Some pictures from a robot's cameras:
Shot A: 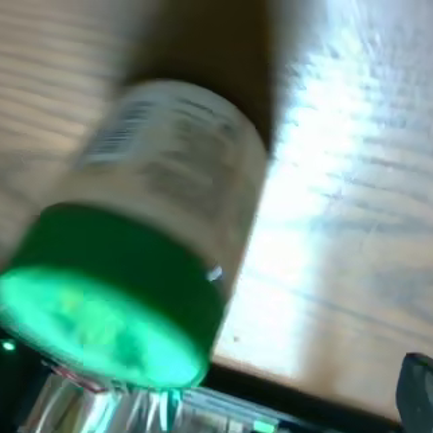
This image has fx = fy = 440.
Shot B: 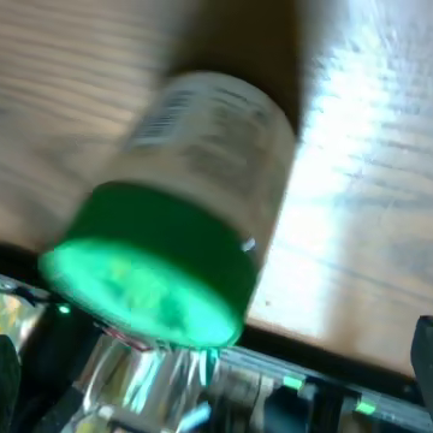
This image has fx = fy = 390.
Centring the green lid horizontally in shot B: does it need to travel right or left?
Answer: right
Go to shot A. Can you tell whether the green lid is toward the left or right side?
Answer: left
